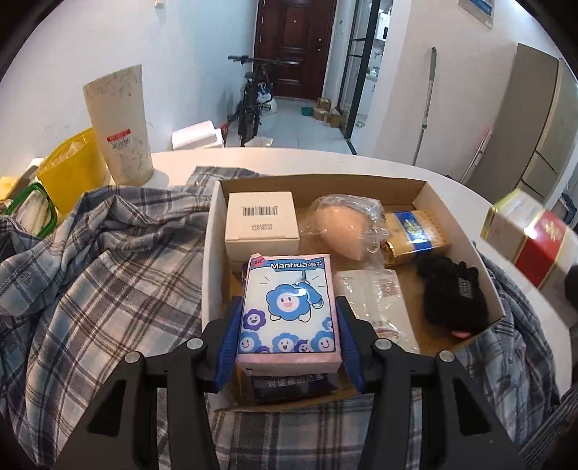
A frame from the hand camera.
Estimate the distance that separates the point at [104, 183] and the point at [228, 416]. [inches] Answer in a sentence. The Euclidean distance from the point at [104, 183] to the point at [228, 416] measures 14.4 in.
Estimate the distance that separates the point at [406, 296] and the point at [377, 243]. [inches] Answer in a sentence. The Euclidean distance from the point at [406, 296] to the point at [377, 243] measures 2.4 in.
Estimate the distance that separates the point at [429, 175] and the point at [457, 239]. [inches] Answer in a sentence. The Euclidean distance from the point at [429, 175] to the point at [457, 239] measures 9.8 in.
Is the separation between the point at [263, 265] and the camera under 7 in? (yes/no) Yes.
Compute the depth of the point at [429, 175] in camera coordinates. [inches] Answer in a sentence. Seen from the camera, the point at [429, 175] lies at a depth of 14.5 in.
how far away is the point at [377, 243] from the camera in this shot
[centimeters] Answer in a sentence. The camera sees the point at [377, 243] at a depth of 16.6 cm.
